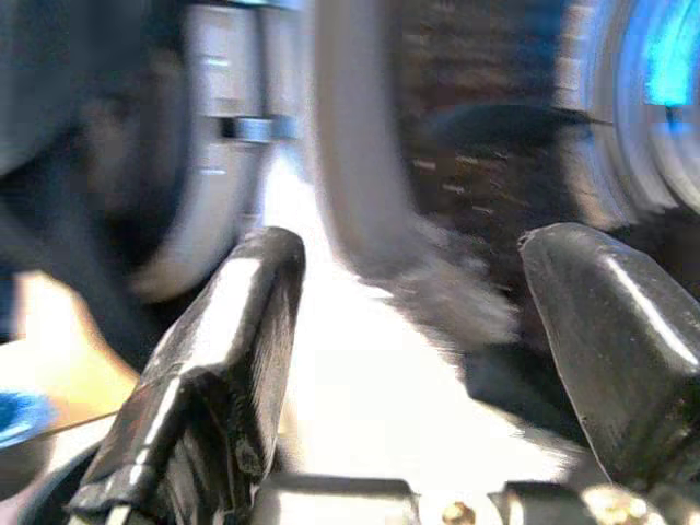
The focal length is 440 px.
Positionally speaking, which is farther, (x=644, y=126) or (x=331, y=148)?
(x=644, y=126)

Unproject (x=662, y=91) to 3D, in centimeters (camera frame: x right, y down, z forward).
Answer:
(39.6, -20.7, 55.4)

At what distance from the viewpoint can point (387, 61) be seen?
1.101ft

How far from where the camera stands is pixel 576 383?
81 mm

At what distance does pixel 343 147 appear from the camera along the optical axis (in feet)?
1.06

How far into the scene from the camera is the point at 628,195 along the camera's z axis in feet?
1.98

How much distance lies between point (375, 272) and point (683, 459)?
0.26m

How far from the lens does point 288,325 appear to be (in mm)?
78

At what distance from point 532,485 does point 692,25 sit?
0.68 m

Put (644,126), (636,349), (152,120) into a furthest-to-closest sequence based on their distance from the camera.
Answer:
1. (644,126)
2. (152,120)
3. (636,349)

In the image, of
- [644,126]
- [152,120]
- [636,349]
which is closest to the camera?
[636,349]

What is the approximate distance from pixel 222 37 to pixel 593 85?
48.9cm

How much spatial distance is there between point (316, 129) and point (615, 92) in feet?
1.51

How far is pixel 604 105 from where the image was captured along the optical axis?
0.57 meters

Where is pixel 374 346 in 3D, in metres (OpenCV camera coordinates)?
(0.015, 0.054, 0.262)

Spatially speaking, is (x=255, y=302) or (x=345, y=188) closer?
(x=255, y=302)

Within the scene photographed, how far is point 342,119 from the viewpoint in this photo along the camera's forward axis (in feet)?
1.04

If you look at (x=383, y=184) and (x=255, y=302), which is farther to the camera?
(x=383, y=184)

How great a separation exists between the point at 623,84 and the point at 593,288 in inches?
24.35

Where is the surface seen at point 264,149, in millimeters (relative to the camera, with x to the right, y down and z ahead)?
(-62, -77, 320)

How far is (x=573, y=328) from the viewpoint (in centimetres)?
8.1

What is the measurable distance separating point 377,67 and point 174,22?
14.2 cm

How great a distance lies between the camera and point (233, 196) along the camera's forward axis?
32.7 centimetres
